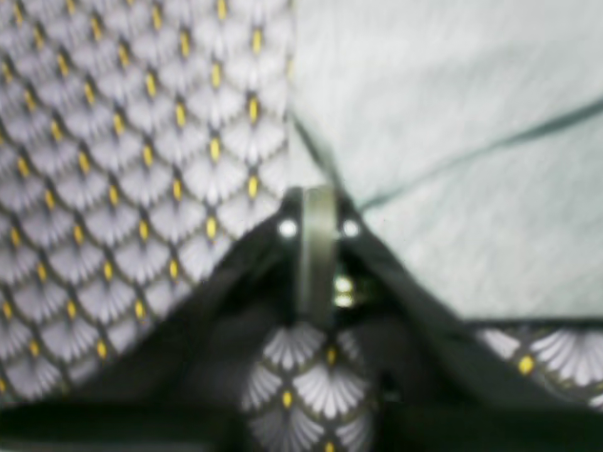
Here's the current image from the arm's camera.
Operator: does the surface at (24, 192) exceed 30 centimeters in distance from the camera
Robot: nope
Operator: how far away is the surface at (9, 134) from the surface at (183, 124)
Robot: around 11.2 centimeters
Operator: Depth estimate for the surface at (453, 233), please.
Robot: around 14.4 centimeters
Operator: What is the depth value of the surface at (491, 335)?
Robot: around 13.5 centimeters
